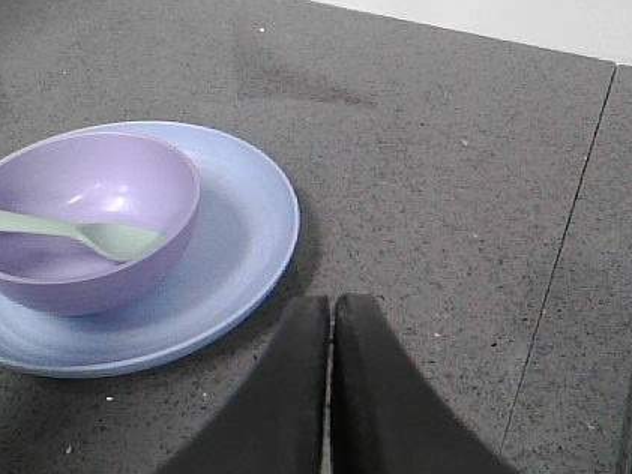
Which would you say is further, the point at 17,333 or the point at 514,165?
the point at 514,165

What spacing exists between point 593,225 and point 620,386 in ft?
0.43

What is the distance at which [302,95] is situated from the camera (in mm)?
622

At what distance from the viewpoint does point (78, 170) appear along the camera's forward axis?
0.47m

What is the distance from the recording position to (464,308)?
1.447 feet

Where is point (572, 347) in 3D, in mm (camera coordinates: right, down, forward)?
(142, 60, 420)

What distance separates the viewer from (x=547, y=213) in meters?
0.51

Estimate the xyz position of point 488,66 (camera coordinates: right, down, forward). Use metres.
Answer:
(0.155, -0.153, 0.658)

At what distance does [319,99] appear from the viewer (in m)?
0.61

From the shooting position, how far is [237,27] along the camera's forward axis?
71.5 centimetres

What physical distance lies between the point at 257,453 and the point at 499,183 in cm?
47.7

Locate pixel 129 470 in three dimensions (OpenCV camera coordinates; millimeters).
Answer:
(-86, 108, 366)

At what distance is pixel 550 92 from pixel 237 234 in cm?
31.6

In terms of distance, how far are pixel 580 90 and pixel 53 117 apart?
0.43 m

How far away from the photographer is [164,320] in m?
0.43

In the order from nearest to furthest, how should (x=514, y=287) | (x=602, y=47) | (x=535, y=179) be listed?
(x=514, y=287) → (x=535, y=179) → (x=602, y=47)

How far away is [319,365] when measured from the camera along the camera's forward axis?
0.316 ft

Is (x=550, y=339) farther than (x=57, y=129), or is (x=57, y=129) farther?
(x=57, y=129)

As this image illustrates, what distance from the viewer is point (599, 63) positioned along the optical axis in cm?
66.4

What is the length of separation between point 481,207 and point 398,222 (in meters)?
0.06

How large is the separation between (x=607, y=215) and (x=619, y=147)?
3.42 inches

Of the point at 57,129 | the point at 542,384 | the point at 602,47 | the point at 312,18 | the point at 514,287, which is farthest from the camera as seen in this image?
the point at 312,18
